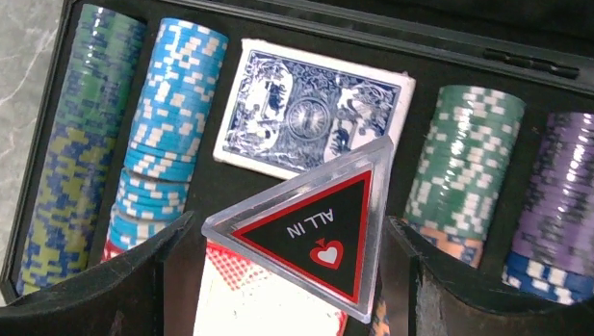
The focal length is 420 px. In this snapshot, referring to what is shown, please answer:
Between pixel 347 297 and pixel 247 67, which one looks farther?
pixel 247 67

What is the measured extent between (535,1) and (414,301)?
16.6 cm

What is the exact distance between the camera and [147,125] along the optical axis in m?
0.22

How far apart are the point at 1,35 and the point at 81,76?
0.506 ft

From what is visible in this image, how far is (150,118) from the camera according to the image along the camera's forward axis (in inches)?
8.63

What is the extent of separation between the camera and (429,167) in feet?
0.63

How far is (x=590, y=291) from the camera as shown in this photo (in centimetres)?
17.4

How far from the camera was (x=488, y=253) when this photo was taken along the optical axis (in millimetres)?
194

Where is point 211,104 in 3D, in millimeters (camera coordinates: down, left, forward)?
(-35, 47, 230)

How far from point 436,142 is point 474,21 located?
0.212 feet

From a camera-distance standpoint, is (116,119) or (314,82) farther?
(116,119)

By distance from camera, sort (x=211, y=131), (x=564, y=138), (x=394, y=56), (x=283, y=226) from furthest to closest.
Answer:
(x=211, y=131) > (x=394, y=56) > (x=564, y=138) > (x=283, y=226)

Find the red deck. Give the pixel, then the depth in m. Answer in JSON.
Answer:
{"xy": [267, 330], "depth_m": 0.212}

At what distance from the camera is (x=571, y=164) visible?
17.6 centimetres

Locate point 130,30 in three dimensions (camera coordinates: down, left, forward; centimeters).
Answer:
(-7.7, 9.3, 23.6)

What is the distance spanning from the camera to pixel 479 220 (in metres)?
0.18

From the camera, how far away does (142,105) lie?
22.3cm

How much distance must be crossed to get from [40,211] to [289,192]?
173mm
